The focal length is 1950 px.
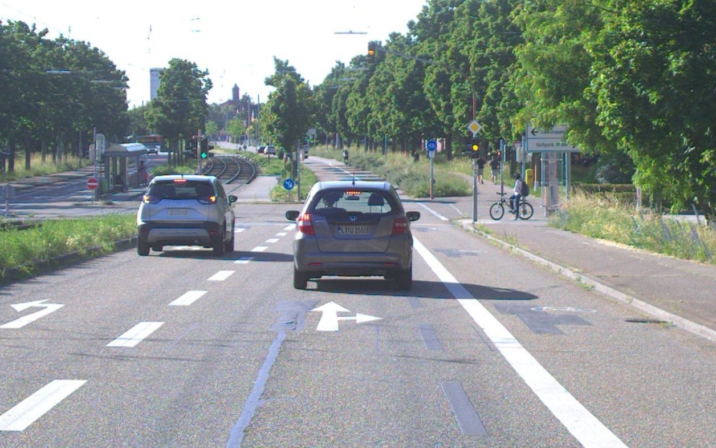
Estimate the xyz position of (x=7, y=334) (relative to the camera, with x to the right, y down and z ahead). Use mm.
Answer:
(-3289, 1027, 18426)

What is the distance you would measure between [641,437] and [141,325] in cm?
893

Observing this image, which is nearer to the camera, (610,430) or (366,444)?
(366,444)

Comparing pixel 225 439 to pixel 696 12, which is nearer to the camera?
pixel 225 439

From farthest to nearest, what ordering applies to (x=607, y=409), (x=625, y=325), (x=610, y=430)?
(x=625, y=325) → (x=607, y=409) → (x=610, y=430)

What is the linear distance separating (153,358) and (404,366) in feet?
7.13

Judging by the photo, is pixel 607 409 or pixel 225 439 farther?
pixel 607 409

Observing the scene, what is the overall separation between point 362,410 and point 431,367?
3.11 metres

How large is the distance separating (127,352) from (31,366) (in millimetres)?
1451

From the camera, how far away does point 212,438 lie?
11.2 m

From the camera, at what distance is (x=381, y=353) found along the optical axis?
17.0 metres

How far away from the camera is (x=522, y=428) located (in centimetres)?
1185

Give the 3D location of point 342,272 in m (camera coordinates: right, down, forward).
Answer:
(-0.22, 0.66, 26.79)

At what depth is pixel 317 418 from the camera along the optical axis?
40.4ft

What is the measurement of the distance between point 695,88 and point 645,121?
2280 mm

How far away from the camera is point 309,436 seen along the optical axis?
11.3 m

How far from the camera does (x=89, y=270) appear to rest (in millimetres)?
30373

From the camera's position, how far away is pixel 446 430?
11.7 meters

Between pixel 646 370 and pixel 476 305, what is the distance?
818cm

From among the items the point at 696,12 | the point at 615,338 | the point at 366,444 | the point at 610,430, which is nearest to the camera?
the point at 366,444

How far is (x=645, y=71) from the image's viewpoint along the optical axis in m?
38.8

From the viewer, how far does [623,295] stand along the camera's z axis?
26.6 meters

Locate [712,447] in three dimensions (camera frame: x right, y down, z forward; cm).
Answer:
(204, 127, 1118)
